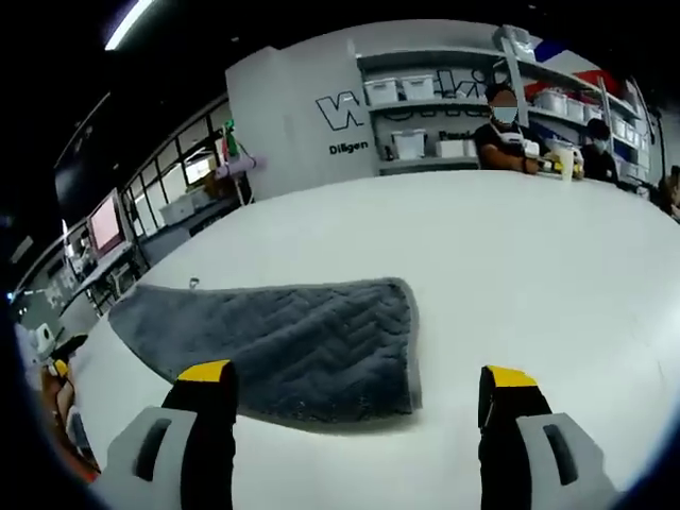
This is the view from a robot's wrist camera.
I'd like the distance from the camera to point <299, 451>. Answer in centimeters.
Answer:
11.1 centimeters
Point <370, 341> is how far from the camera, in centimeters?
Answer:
16.5 centimeters
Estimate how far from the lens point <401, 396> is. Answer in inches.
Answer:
4.4 inches
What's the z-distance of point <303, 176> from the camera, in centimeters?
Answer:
261.5 centimeters
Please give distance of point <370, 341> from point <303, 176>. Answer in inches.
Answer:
109.7 inches
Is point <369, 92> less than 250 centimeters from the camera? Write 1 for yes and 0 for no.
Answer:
1
